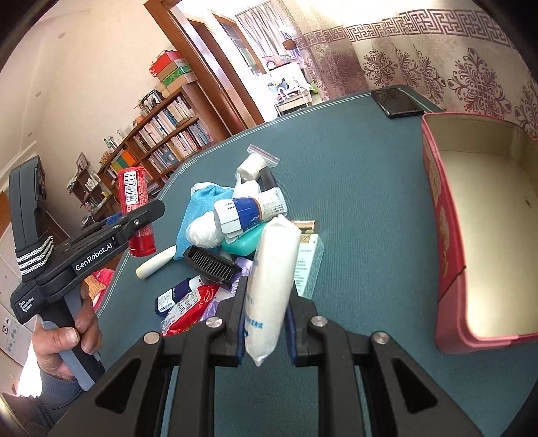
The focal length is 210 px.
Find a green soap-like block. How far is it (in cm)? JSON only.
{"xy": [244, 242], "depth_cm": 20.5}
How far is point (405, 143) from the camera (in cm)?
23.2
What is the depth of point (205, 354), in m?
0.060
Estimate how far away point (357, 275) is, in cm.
16.6
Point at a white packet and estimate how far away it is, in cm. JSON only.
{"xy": [269, 289], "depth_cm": 7.4}
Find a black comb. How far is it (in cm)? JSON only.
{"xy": [213, 266], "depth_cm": 20.2}
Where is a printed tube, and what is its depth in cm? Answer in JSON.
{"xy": [251, 208], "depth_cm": 21.0}
